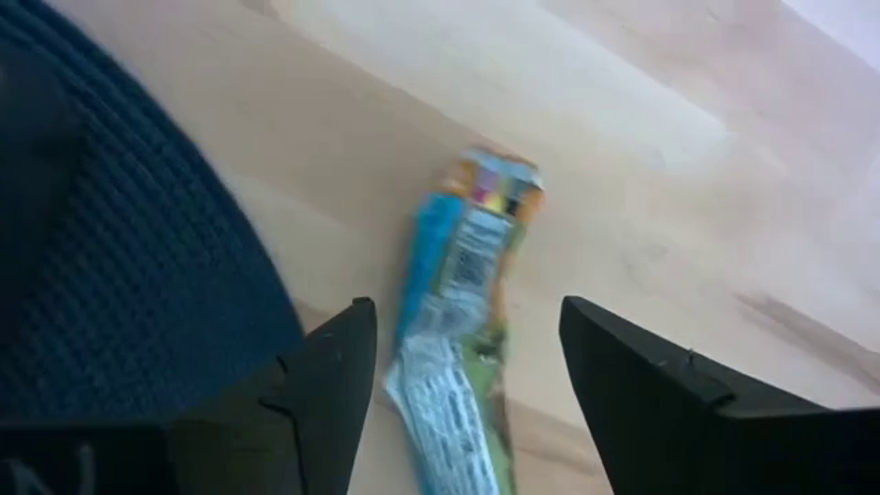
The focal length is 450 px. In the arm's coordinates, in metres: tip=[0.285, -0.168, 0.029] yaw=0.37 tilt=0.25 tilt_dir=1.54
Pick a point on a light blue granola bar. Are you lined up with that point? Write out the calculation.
Light blue granola bar: pixel (454, 323)
Where the gripper would land: (468, 302)
Error right in the image ≈ -0.003 m
Error up in the image ≈ -0.006 m
Image right, in the arm's axes = (cos(yaw), sin(yaw)) = (cos(0.37), sin(0.37)) = (0.932, 0.362)
Image up, in the arm's axes = (-sin(yaw), cos(yaw)) = (-0.362, 0.932)
Move = error right × image right + error up × image up = -0.003 × (0.932, 0.362) + (-0.006) × (-0.362, 0.932) = (-0.001, -0.007) m
New position = tip + move = (0.285, -0.168) + (-0.001, -0.007) = (0.284, -0.175) m
Distance to move = √((-0.001)² + (-0.007)²) = 0.007 m
Lined up (within 0.02 m)? 0.007 < 0.02, so yes
